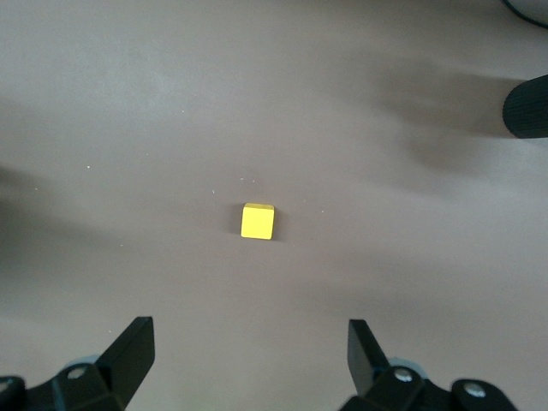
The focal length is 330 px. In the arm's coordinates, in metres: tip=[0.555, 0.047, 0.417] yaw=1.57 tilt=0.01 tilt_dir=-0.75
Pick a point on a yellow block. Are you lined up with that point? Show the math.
Yellow block: at (258, 217)
Going straight down, the gripper lands at: (269, 215)
Error right in the image ≈ -0.017 m
Error up in the image ≈ -0.005 m
Image right, in the arm's axes = (cos(yaw), sin(yaw)) = (cos(1.57), sin(1.57)) = (0.001, 1.000)
Image up, in the arm's axes = (-sin(yaw), cos(yaw)) = (-1.000, 0.001)
Move = error right × image right + error up × image up = -0.017 × (0.001, 1.000) + (-0.005) × (-1.000, 0.001) = (0.005, -0.017) m
Goal = tip + move = (0.555, 0.047) + (0.005, -0.017) = (0.560, 0.030) m
Distance to move = √(0.005² + (-0.017)²) = 0.018 m
Lined up (within 0.02 m)? 0.018 < 0.02, so yes
